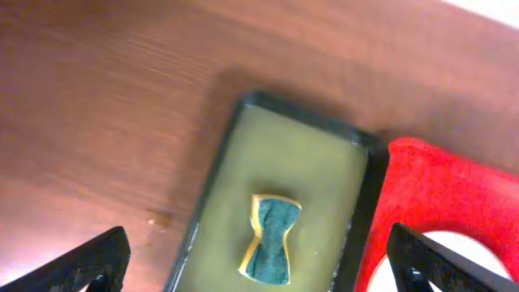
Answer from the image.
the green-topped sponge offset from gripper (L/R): Right by 0.8 inches
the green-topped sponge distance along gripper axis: 6.3 inches
